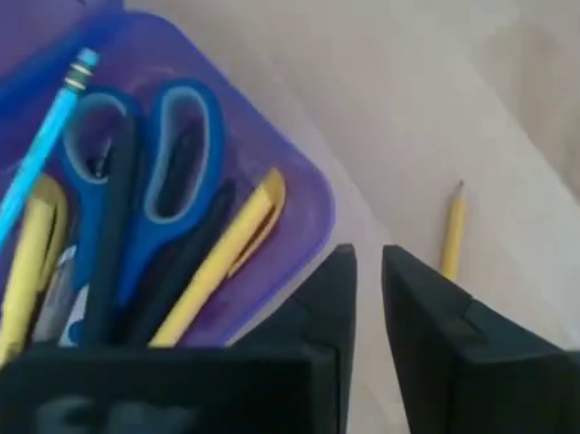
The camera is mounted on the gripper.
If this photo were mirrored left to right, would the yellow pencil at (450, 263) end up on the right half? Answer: No.
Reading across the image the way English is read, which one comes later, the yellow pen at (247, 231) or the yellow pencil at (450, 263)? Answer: The yellow pencil.
